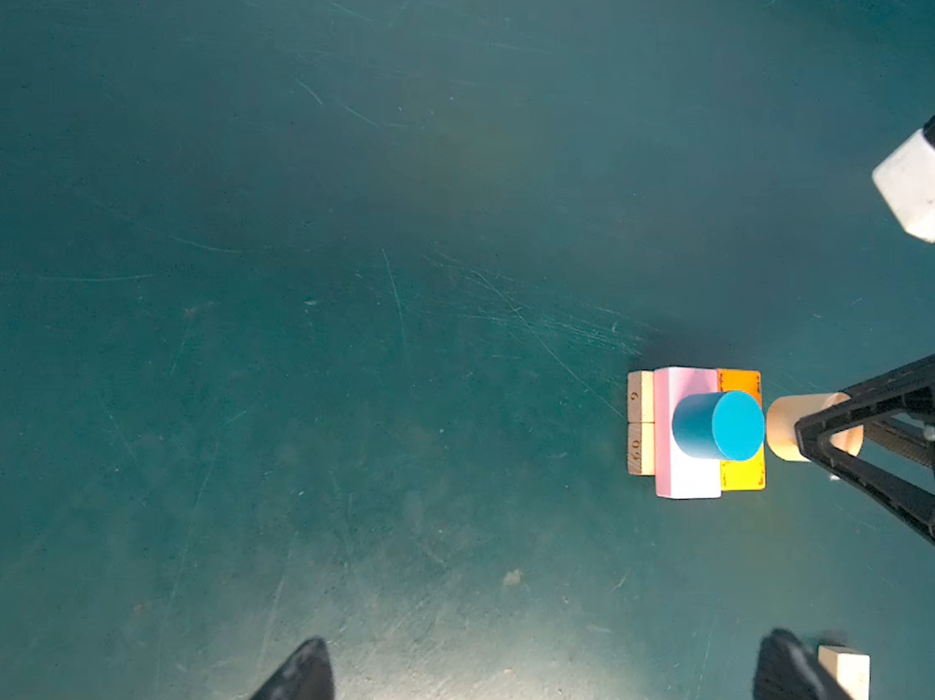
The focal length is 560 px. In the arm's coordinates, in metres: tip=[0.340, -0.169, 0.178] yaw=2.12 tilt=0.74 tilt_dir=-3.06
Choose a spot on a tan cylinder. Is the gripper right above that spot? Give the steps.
Tan cylinder: at (785, 426)
Where the gripper would land: (394, 519)
Offset right in the picture ≈ 0.168 m
Offset up in the picture ≈ 0.038 m
Picture right, in the arm's axes = (cos(yaw), sin(yaw)) = (cos(2.12), sin(2.12)) = (-0.522, 0.853)
Picture up, in the arm's axes = (-sin(yaw), cos(yaw)) = (-0.853, -0.522)
Move = offset right × picture right + offset up × picture up = 0.168 × (-0.522, 0.853) + 0.038 × (-0.853, -0.522) = (-0.120, 0.123) m
Target = tip + move = (0.340, -0.169) + (-0.120, 0.123) = (0.220, -0.046) m
Distance to move = √((-0.120)² + 0.123²) = 0.172 m
Lined up (within 0.02 m)? 0.172 ≥ 0.02, so no
